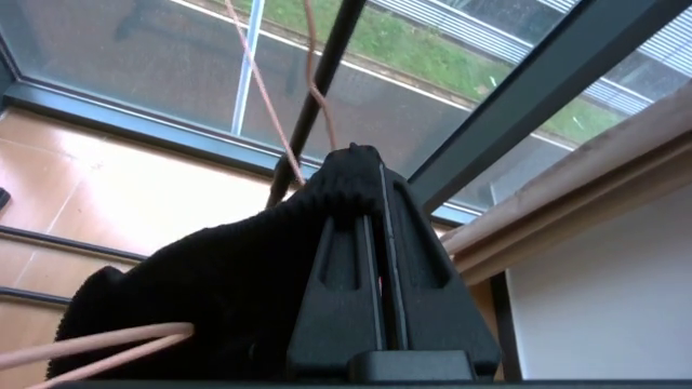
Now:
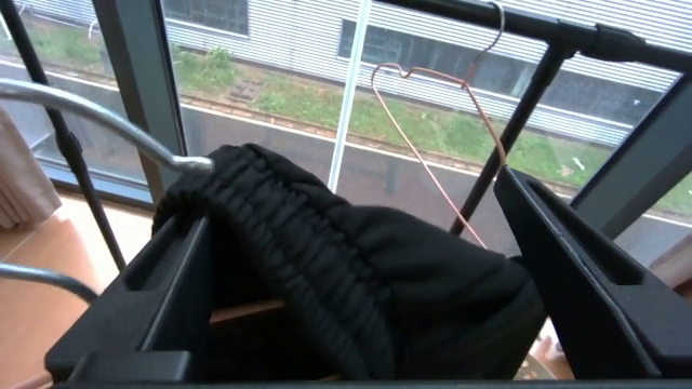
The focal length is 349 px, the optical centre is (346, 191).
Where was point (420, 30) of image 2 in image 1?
out of view
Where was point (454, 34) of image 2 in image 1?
out of view
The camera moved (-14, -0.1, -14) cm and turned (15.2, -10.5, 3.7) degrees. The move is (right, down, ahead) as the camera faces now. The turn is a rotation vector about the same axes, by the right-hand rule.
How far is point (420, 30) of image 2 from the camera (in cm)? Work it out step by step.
Match in image 1: out of view, so can't triangulate
Estimated depth ≈ 79.6 cm
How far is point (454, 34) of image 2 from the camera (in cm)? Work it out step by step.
Match in image 1: out of view, so can't triangulate
Estimated depth ≈ 79.2 cm
